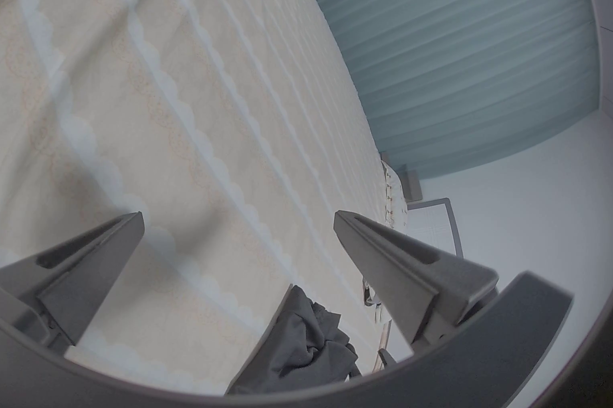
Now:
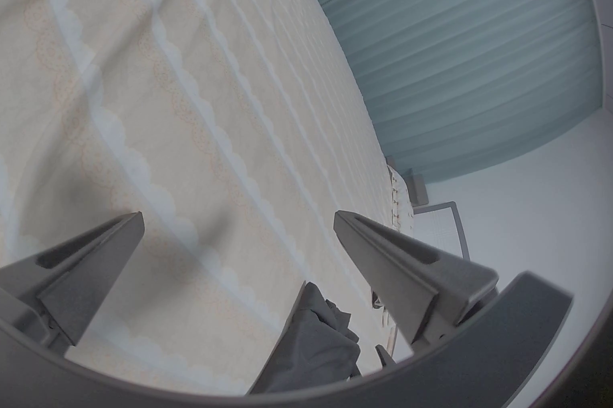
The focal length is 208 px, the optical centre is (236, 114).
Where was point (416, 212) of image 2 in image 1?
[409, 208]
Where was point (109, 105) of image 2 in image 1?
[80, 112]
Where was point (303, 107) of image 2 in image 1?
[293, 106]
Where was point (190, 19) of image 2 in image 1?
[171, 17]
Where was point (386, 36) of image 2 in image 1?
[382, 32]
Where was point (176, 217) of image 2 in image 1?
[152, 226]
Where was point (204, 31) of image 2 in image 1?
[185, 28]
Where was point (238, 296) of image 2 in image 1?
[220, 303]
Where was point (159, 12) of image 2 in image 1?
[136, 10]
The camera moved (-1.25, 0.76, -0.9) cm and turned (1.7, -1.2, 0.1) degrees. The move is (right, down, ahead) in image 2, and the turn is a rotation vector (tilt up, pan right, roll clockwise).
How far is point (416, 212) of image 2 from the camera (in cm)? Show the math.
Match in image 1: (409, 208)
Lens distortion: too large to triangulate
Depth ≈ 117.3 cm
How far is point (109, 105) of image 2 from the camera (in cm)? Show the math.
Match in image 1: (80, 112)
Lens distortion: too large to triangulate
Depth ≈ 11.9 cm
